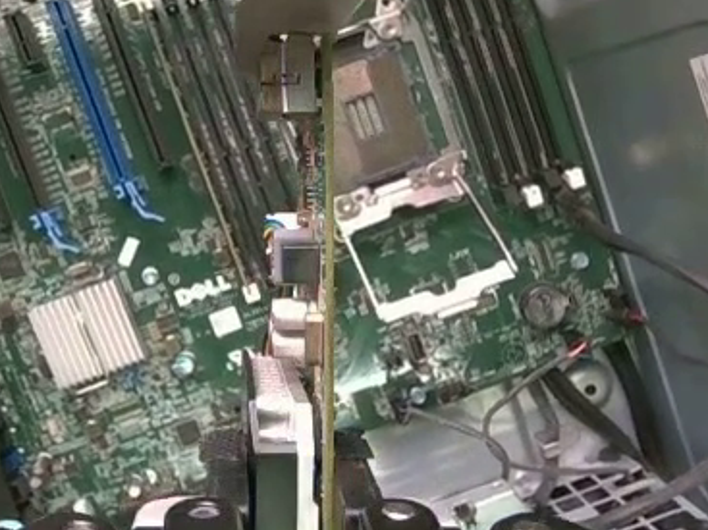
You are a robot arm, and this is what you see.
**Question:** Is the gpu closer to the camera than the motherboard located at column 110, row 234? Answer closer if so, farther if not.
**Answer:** closer

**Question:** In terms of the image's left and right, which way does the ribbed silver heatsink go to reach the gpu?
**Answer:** right

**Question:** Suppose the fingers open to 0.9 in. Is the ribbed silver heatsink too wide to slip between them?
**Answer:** yes

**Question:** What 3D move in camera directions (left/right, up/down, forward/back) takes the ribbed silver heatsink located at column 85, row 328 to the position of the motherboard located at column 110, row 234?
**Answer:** 0.4 in to the right, 1.7 in up, 0.2 in forward

